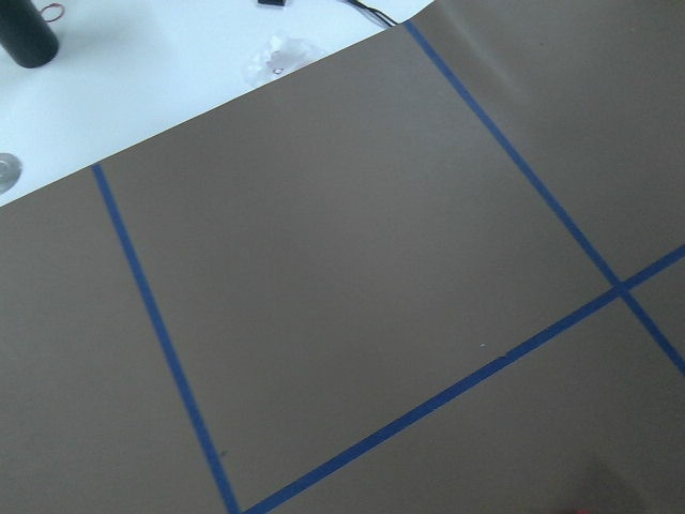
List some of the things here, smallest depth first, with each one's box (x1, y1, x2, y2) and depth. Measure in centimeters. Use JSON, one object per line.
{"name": "round metal object", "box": [0, 153, 21, 194], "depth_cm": 57.6}
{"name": "black cylinder", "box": [0, 0, 59, 67], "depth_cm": 59.4}
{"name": "clear plastic bag", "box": [244, 34, 326, 87], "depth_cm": 61.2}

